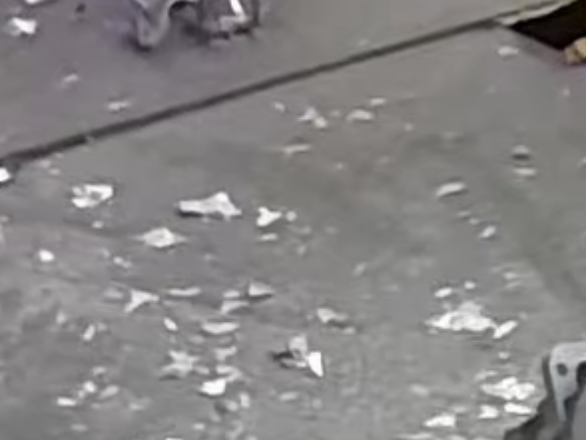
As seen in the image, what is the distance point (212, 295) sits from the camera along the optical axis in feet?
2.297

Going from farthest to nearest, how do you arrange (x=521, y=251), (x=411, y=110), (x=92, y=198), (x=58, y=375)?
1. (x=411, y=110)
2. (x=92, y=198)
3. (x=521, y=251)
4. (x=58, y=375)

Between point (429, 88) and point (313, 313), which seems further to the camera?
point (429, 88)

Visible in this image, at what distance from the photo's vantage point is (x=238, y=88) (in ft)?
3.153

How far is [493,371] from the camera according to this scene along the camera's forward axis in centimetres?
62.8

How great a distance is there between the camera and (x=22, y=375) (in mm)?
646

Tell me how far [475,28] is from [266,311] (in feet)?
1.412

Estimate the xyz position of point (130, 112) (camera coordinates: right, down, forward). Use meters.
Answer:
(-0.113, -0.075, 0.922)

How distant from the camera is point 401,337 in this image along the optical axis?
2.163ft

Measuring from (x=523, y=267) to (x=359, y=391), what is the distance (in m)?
0.137

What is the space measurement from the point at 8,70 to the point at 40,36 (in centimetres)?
7.2

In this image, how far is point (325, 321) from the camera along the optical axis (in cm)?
67.2

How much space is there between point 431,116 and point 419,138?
3.5 cm

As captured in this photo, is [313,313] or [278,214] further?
[278,214]

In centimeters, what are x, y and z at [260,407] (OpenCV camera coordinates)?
(-1.5, 8.5, 61.2)

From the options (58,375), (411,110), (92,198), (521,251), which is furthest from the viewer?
(411,110)

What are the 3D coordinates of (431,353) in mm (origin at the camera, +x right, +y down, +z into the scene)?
(67, 64, 649)

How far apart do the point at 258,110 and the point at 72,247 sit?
213 millimetres

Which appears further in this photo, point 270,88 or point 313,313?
point 270,88

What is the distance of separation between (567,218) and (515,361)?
0.497ft

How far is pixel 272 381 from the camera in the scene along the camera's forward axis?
0.631 m

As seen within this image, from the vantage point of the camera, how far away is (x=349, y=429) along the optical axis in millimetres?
595

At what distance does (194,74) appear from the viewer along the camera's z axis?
39.19 inches
